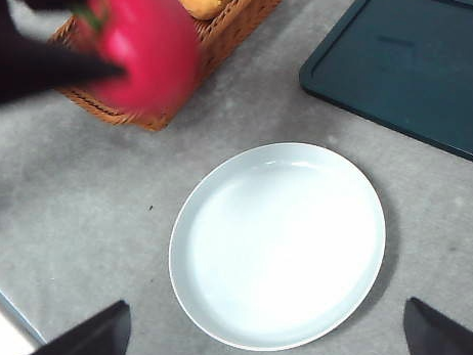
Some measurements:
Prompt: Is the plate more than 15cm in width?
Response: yes

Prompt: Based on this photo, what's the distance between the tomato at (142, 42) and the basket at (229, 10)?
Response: 24.0cm

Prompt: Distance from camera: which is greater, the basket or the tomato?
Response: the basket

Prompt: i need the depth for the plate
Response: 39.3cm

